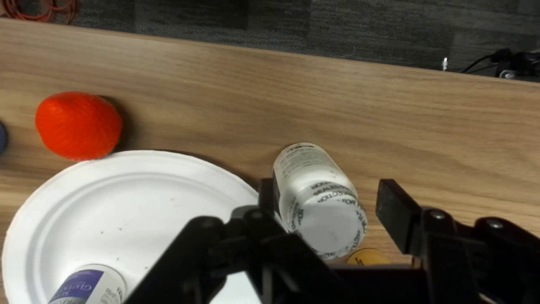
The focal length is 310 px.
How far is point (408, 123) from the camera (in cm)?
23.3
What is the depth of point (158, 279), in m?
0.088
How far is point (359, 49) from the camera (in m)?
1.296
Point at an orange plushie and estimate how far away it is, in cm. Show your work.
Pixel: (78, 126)
Edge pixels: (78, 92), (78, 161)
Apparent size = 161 - 92 = 69 px
Actual size ≈ 4.2 cm
Depth = focal length · actual size / apparent size = 310 · 4.2 / 69 = 18.9 cm
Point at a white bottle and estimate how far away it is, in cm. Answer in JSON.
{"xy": [316, 190], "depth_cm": 15.8}
